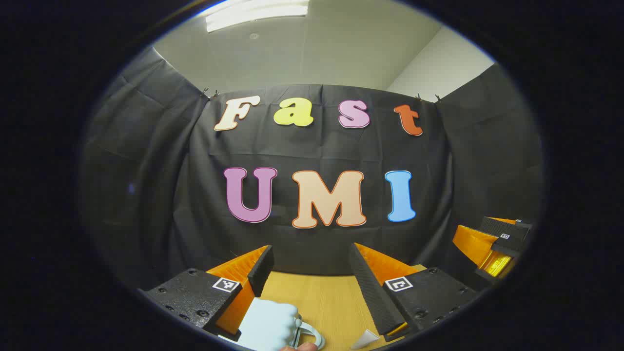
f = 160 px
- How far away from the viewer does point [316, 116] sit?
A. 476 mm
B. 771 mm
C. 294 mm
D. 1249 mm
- B
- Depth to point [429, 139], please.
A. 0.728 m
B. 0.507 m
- A
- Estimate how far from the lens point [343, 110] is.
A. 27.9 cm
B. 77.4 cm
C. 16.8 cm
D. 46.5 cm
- B
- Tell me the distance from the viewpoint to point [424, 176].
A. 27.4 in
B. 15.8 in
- A
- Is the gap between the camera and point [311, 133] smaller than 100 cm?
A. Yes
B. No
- A
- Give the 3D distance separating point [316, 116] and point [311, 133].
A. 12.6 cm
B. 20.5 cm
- A
